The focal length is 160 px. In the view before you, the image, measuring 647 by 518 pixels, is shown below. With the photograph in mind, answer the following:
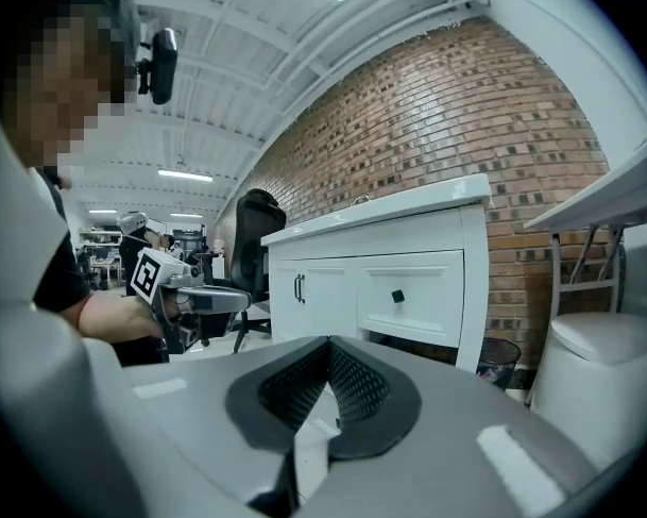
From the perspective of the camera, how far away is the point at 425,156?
0.655m

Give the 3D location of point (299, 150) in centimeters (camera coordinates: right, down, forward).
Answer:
(-26.6, -115.3, 150.9)

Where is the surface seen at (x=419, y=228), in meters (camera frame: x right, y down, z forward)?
(0.221, -0.072, 0.333)

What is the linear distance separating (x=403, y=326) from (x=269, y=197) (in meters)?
1.203

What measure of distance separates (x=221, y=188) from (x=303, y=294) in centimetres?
457.1

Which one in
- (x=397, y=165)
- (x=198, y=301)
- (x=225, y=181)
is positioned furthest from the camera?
(x=225, y=181)

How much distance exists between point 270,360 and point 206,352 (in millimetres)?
1397

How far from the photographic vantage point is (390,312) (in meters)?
0.396

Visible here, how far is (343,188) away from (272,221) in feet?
1.925

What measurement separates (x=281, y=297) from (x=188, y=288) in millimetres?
690

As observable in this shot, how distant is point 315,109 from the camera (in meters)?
1.298

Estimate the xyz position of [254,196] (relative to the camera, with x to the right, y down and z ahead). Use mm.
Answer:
(-496, -448, 1058)

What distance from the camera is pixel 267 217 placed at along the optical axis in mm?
1144

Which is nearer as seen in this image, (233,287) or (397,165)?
(397,165)

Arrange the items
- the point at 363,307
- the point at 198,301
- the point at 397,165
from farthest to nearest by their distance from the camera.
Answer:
the point at 397,165 > the point at 363,307 > the point at 198,301

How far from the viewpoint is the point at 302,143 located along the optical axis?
1468 mm

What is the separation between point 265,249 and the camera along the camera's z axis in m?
1.121

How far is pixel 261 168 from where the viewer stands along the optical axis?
2.345m

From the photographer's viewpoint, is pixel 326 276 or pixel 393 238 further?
pixel 326 276

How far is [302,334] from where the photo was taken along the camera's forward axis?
2.376ft

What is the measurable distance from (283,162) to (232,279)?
155.3 centimetres

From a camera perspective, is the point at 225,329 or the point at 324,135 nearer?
the point at 225,329

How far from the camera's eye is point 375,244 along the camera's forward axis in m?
0.426
